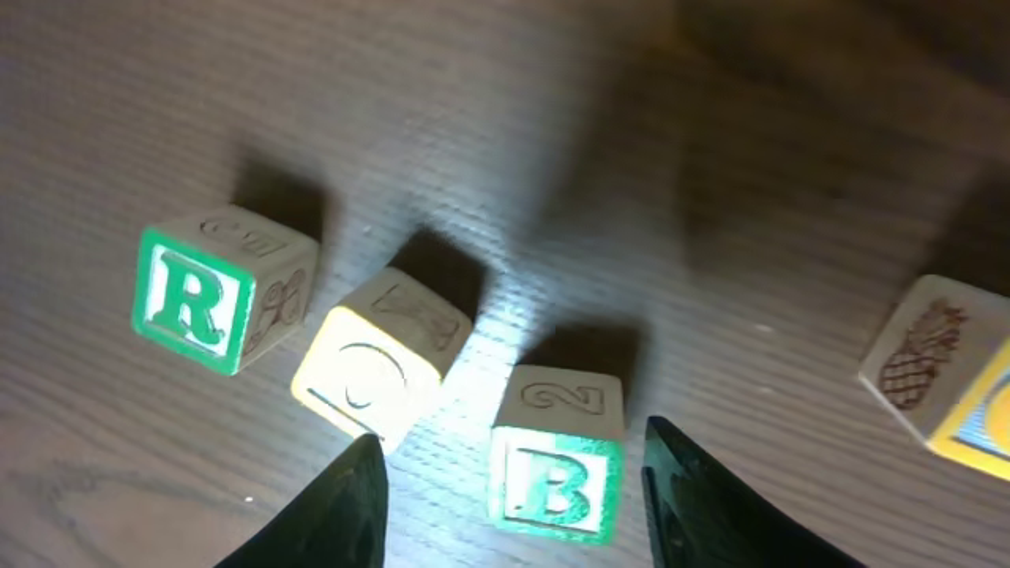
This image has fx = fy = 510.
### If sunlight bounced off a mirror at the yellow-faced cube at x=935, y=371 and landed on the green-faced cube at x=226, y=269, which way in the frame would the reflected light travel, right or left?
Left

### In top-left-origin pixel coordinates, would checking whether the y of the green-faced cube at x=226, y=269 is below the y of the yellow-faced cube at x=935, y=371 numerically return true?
Yes

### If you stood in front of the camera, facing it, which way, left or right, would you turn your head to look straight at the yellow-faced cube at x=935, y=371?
Left

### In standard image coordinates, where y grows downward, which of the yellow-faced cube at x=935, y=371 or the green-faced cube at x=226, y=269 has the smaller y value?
The green-faced cube

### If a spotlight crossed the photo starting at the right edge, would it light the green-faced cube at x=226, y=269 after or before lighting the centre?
After

